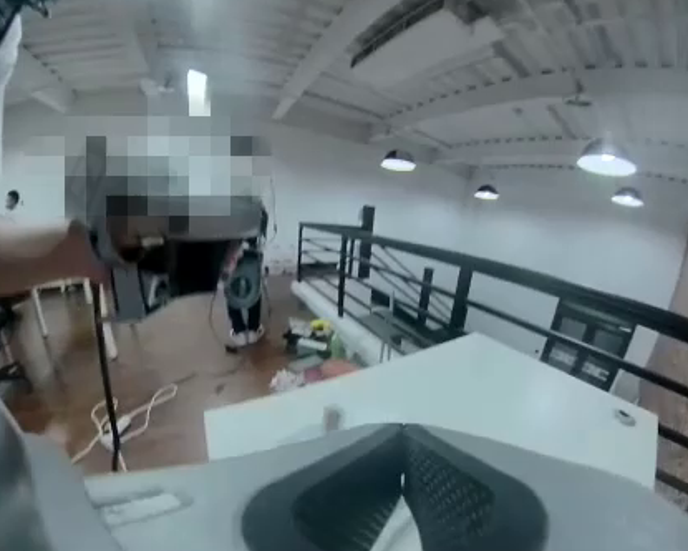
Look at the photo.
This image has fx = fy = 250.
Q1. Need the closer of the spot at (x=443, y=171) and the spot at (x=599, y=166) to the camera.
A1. spot at (x=599, y=166)

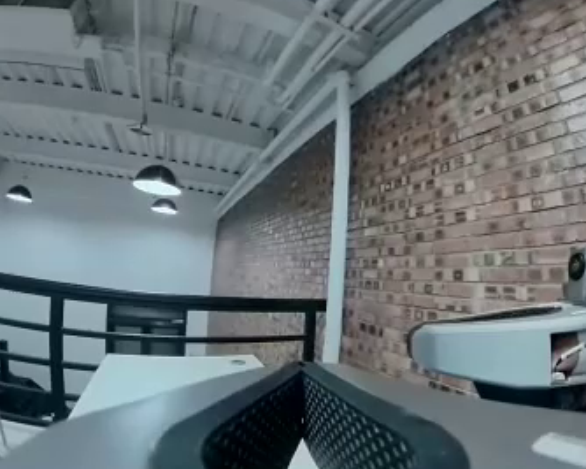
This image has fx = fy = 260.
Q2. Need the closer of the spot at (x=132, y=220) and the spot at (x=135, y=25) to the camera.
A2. spot at (x=135, y=25)

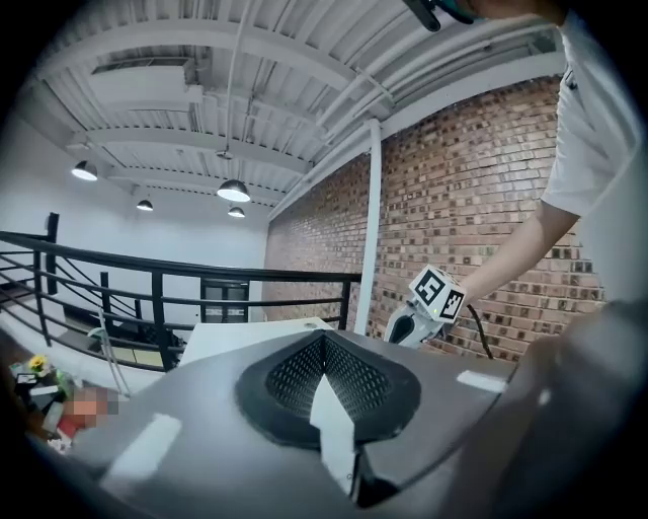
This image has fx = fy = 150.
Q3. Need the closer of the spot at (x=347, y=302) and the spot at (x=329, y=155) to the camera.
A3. spot at (x=347, y=302)

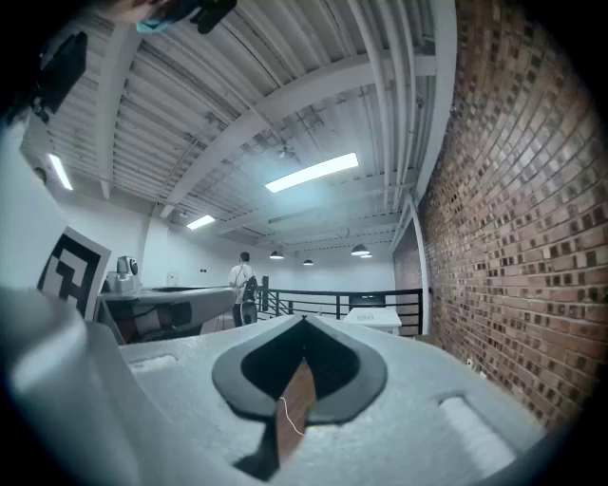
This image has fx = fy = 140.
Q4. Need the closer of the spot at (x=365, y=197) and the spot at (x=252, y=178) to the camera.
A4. spot at (x=252, y=178)

